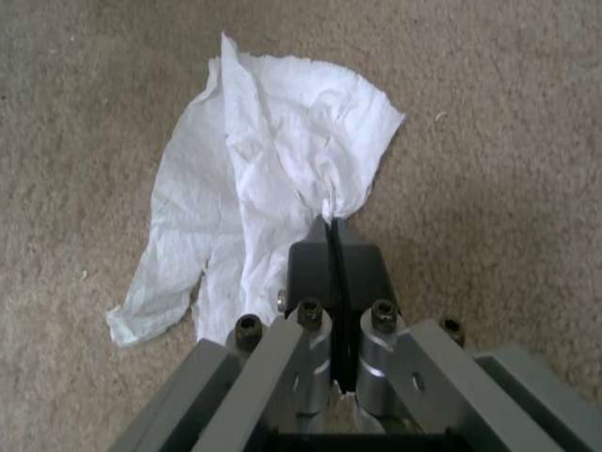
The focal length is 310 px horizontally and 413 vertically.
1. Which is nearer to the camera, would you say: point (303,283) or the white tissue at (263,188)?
point (303,283)
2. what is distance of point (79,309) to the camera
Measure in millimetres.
about 136 mm
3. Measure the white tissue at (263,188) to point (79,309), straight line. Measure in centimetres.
about 9.3 cm
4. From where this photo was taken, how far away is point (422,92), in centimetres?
about 13.5 cm
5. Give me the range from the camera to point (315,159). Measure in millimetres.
about 134 mm
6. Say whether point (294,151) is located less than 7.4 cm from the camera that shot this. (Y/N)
N
